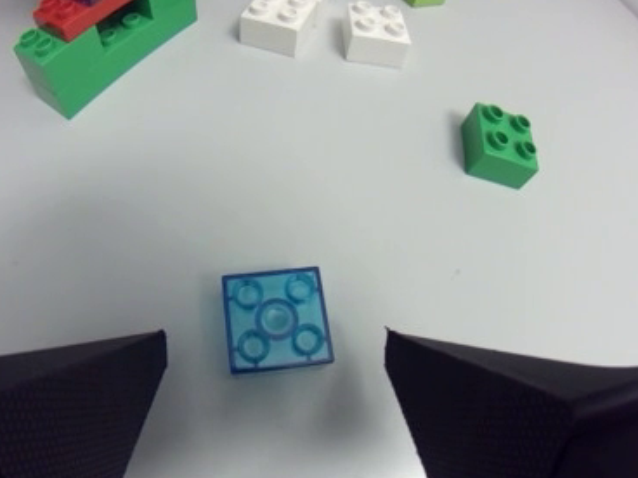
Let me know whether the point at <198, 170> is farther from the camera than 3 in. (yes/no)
yes
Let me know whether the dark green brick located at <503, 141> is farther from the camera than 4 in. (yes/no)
yes
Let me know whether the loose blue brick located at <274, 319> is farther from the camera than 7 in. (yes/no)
no
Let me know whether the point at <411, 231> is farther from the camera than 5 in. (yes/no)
yes
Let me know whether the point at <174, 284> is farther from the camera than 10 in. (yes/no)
no
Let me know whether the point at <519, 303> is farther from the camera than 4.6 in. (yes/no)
yes
